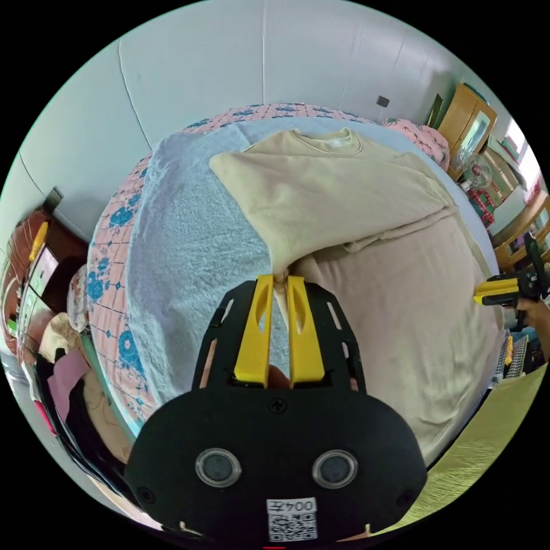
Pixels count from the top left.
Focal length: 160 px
nearest to cam (point <190, 236>|point <242, 335>) = point <242, 335>
greater camera distance (point <415, 340>, point <193, 225>) = point <193, 225>
larger camera distance point <394, 374> or point <353, 217> = point <353, 217>
